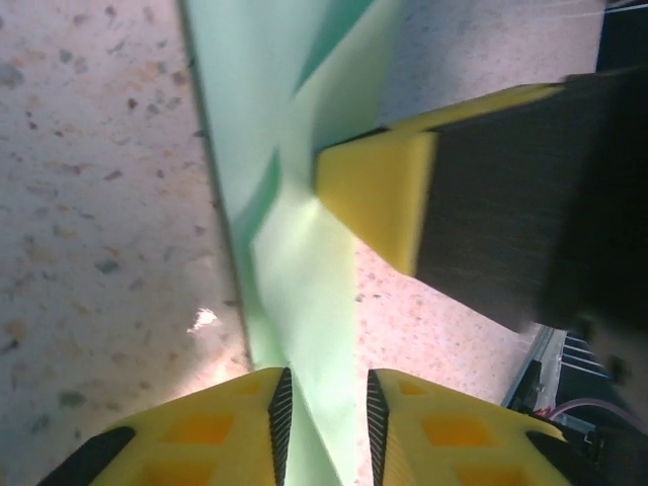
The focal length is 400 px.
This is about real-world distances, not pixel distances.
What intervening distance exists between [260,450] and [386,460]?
0.023 meters

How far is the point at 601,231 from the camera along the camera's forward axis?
85 mm

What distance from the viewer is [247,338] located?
0.357 ft

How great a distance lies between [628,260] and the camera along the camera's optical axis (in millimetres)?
87

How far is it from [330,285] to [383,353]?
5.7cm

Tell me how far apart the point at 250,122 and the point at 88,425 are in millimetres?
75

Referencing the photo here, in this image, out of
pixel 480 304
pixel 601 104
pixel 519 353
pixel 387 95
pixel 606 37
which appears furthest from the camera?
pixel 606 37

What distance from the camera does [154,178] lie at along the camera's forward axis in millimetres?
81

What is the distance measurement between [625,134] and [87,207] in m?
0.104

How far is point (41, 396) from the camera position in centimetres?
7.2

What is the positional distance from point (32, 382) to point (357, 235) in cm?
7.7

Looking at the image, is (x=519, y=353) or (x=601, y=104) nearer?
(x=601, y=104)

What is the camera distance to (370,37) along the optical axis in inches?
4.99

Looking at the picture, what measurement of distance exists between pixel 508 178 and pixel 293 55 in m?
0.063

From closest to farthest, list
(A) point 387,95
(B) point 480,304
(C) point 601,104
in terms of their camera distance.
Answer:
1. (C) point 601,104
2. (B) point 480,304
3. (A) point 387,95

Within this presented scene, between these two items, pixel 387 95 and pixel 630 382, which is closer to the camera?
pixel 630 382

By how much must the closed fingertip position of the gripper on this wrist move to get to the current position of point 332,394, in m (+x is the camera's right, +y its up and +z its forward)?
(0.002, -0.023, 0.054)

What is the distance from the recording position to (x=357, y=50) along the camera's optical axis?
123mm

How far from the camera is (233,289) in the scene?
10.2 centimetres

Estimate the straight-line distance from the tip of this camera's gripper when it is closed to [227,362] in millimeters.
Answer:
30

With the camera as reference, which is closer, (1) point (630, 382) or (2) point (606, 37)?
(1) point (630, 382)

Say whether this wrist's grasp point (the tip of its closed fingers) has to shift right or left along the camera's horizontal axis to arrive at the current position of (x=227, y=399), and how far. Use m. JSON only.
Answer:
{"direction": "left", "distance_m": 0.019}

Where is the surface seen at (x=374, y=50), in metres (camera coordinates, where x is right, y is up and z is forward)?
(0.017, 0.064, 0.130)

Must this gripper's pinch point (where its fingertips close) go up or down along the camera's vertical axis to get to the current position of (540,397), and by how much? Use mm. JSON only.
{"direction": "down", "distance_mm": 183}

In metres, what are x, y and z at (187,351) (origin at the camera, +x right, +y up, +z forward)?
(-0.033, -0.026, 0.095)

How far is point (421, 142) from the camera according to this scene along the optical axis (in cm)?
8.7

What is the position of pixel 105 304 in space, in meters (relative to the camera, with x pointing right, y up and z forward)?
(-0.043, -0.012, 0.078)
